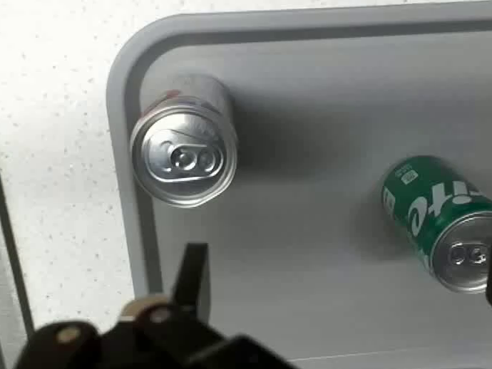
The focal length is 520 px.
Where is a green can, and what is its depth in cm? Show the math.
Position in the image: (451, 220)
Endpoints: (417, 254), (473, 184)
Apparent size = sqrt((473 - 417)**2 + (254 - 184)**2) = 90 px
Actual size ~ 5.5 cm
Depth = focal length * actual size / apparent size = 520 * 5.5 / 90 = 31.8 cm
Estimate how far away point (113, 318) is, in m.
0.424
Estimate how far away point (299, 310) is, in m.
0.432
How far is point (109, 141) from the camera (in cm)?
36.8
